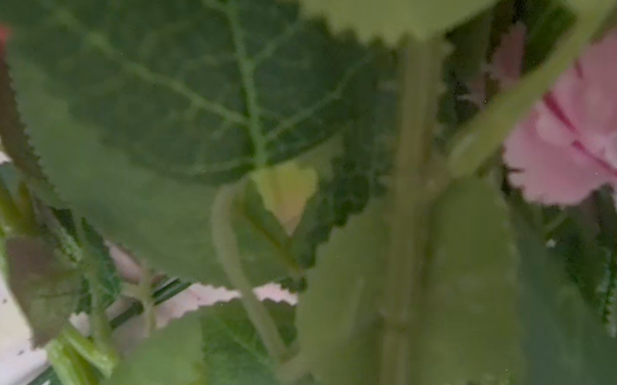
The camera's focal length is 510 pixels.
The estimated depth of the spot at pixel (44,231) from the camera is 112 mm.
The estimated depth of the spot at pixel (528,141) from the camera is 71 mm.
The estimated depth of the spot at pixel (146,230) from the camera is 103 mm.
